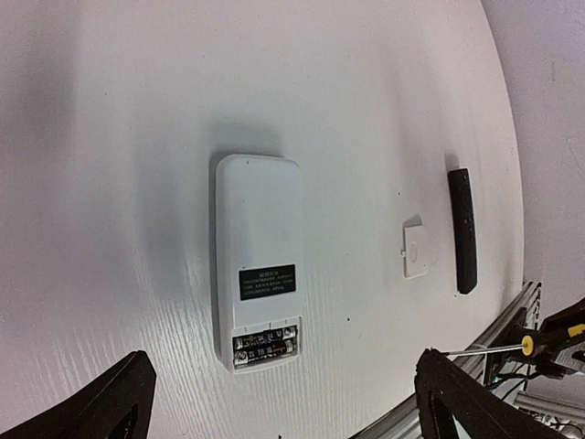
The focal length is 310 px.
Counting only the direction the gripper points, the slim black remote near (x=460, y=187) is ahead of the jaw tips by 23.9cm.
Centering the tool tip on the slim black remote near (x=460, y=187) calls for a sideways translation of 20.1cm to the right.
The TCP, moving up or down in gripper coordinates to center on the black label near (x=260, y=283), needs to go 2.4cm down.
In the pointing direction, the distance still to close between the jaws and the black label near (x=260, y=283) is 8.2cm.
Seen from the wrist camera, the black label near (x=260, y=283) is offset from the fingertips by 1.4cm to the left.
